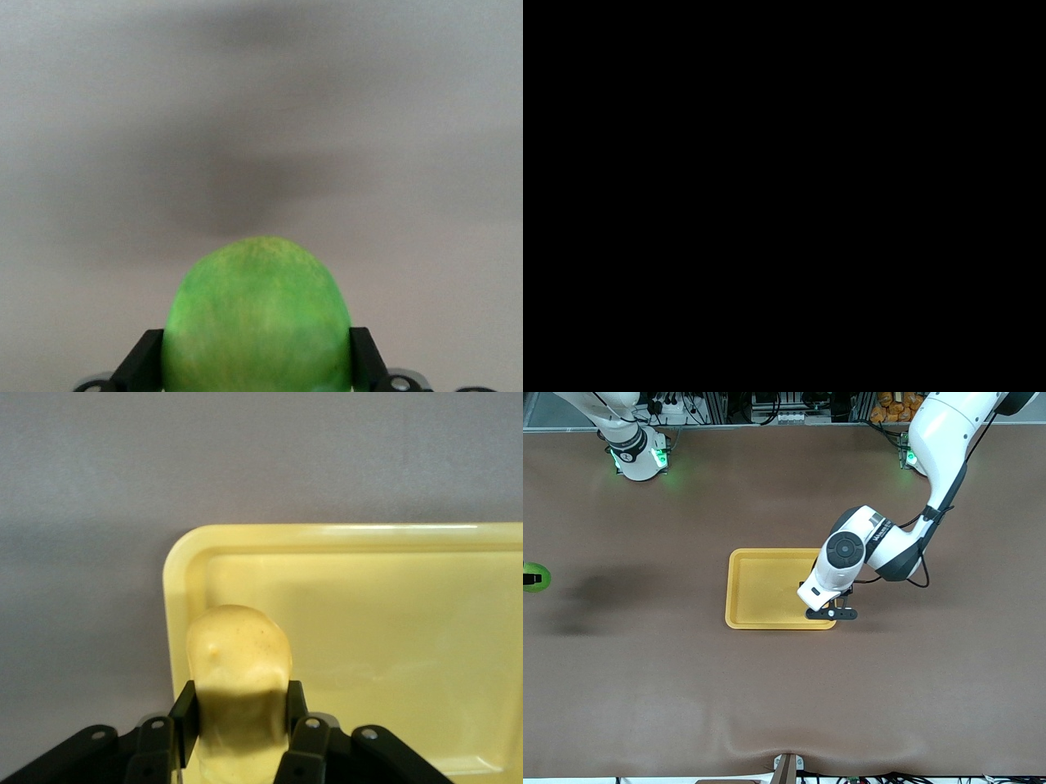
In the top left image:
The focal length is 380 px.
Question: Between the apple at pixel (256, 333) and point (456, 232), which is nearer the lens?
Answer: the apple at pixel (256, 333)

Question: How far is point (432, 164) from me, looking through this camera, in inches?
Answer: 11.8 in

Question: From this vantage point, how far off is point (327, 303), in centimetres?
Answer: 14.3 cm

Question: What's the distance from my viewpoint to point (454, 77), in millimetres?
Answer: 265 mm

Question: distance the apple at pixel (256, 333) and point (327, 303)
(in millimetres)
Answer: 32 mm

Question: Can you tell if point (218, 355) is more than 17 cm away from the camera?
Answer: no

